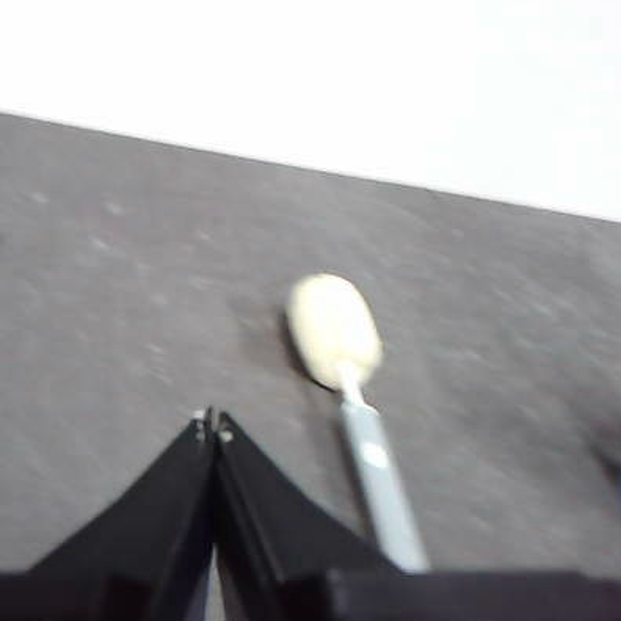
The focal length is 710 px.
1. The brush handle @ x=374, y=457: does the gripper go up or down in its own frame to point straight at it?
down
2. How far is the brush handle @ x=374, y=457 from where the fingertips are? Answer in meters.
0.295
